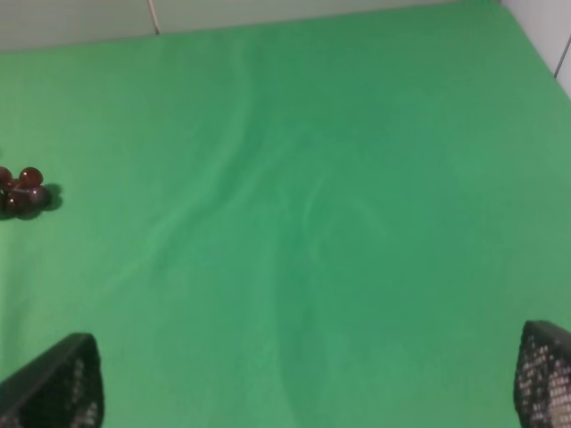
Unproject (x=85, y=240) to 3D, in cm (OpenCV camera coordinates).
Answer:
(-16.3, 1.9, 44.6)

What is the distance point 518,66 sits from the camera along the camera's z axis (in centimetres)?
58.0

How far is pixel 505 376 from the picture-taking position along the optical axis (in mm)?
357

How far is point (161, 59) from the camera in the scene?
0.613 metres

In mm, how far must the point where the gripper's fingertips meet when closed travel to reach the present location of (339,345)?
265

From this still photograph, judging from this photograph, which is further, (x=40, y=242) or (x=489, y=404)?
(x=40, y=242)

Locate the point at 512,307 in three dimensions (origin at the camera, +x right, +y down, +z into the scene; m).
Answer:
(0.165, 0.064, 0.391)

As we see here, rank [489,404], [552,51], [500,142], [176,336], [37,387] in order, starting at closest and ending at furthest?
[37,387] < [489,404] < [176,336] < [500,142] < [552,51]

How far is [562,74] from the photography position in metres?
0.558

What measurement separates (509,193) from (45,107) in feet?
1.513

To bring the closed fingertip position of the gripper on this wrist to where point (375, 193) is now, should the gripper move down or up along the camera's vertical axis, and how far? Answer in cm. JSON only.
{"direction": "up", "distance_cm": 5.1}

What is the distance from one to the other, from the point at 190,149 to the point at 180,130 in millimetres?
30

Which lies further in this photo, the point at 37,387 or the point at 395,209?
the point at 395,209

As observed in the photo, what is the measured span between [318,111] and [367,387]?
28.9 centimetres

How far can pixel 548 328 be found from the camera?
11.0cm

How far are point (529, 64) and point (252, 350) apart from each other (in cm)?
43.6

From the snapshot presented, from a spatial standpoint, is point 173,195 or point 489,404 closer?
point 489,404

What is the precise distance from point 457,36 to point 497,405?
0.433 m

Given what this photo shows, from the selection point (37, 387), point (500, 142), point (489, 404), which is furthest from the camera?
point (500, 142)

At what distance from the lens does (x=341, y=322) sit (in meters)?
0.387

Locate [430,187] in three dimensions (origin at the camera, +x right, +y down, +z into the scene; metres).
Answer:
(0.128, -0.026, 0.470)

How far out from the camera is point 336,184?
0.478 meters

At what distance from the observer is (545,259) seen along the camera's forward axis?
41.7 cm

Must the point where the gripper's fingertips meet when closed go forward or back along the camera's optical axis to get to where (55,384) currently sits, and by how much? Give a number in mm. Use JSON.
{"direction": "back", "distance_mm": 19}

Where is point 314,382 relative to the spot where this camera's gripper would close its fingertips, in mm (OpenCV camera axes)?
(16, 79, 239)

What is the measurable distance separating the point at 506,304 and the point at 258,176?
9.04 inches

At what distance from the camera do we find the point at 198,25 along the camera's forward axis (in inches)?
25.19
